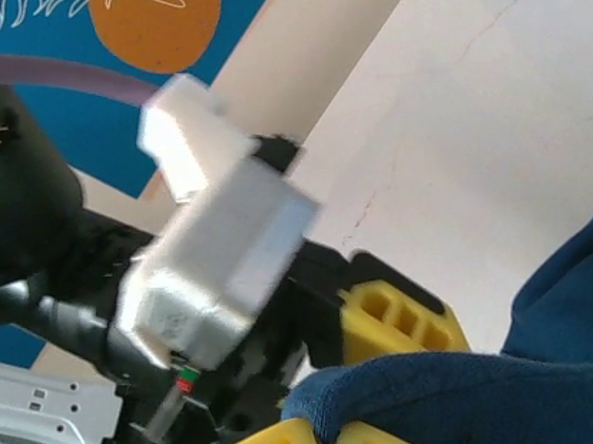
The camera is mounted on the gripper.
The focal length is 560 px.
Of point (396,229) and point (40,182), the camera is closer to point (40,182).
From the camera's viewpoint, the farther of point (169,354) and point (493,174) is point (493,174).
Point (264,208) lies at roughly 0.140 meters from the camera.
